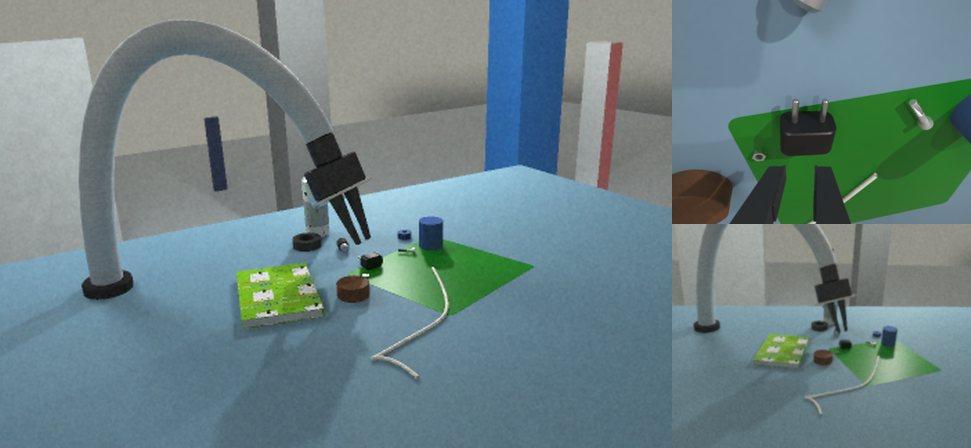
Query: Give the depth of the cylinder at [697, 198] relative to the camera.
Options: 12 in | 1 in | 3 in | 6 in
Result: 6 in
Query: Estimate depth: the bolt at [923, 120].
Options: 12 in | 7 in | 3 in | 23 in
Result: 7 in
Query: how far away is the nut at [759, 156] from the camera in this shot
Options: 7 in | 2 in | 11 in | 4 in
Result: 7 in
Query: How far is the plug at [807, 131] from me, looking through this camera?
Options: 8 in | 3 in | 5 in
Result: 5 in
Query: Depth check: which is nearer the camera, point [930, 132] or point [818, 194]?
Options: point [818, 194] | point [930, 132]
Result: point [818, 194]
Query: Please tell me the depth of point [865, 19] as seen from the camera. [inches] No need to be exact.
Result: 4 in
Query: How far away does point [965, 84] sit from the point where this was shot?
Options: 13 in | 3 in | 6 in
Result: 6 in
